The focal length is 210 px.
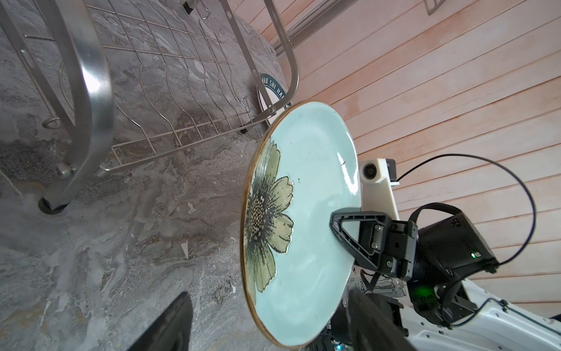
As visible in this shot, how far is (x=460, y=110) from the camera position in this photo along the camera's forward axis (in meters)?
0.615

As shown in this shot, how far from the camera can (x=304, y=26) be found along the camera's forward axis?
2.420ft

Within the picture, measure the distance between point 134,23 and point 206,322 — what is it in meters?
0.381

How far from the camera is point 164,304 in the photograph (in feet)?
0.698

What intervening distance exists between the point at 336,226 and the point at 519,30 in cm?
71.6

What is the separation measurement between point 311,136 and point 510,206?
2.321 ft

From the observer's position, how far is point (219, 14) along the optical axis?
0.499 m

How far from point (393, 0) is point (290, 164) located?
740 millimetres

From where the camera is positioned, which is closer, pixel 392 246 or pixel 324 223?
pixel 324 223

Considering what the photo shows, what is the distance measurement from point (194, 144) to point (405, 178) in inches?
25.40

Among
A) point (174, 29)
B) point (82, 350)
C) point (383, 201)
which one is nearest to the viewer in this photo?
point (82, 350)

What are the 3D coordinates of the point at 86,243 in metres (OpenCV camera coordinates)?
(-0.170, 0.056, 0.175)

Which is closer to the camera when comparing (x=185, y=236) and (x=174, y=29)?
(x=185, y=236)

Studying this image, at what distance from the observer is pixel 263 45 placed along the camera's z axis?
0.685 meters

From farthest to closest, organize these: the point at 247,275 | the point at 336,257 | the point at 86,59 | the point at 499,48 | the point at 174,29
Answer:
the point at 499,48 → the point at 174,29 → the point at 336,257 → the point at 247,275 → the point at 86,59

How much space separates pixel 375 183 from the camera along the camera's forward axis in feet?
0.974

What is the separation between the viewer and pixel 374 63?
69.0 cm

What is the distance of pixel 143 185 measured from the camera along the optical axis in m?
0.231

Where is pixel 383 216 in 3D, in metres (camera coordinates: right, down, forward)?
(0.127, 0.048, 0.268)

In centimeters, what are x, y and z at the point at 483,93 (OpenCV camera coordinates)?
(53.5, -20.1, 59.2)

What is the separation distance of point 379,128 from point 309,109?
1.976 feet

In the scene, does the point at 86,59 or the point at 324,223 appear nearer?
the point at 86,59

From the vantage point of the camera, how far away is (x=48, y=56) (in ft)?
0.633
